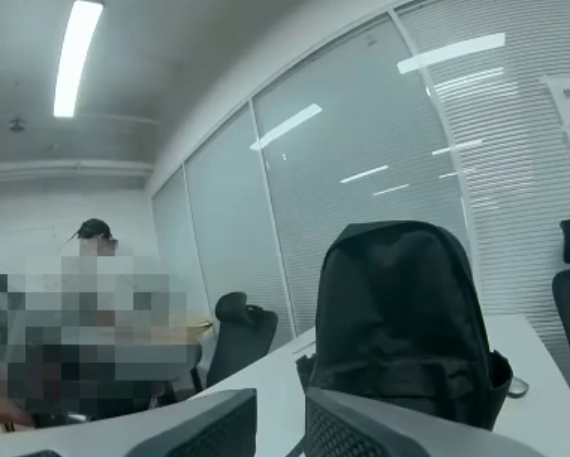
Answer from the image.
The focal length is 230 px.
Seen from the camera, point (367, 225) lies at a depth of 0.38 m.
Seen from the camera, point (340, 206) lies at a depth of 1.24 m.
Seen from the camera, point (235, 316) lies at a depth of 1.05 m.
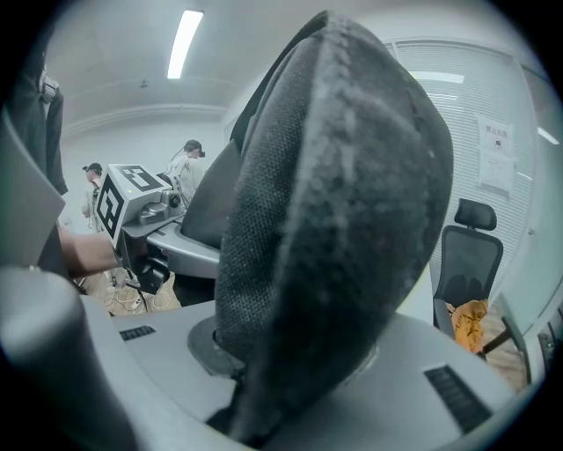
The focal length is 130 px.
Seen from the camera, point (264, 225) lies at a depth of 0.07 m.
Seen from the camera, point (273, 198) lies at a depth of 0.07 m.
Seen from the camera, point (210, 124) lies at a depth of 2.36 m.
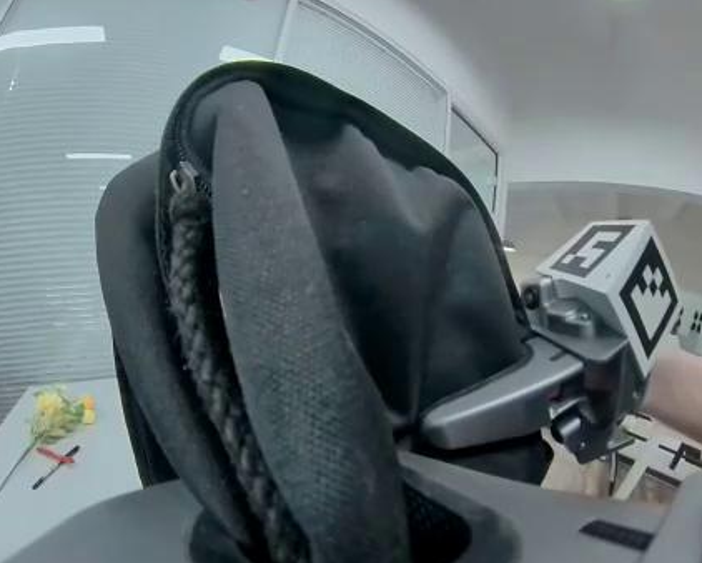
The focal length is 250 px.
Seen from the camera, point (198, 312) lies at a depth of 0.07 m.
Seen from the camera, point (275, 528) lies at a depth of 0.04 m.
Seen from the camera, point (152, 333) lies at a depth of 0.07 m.
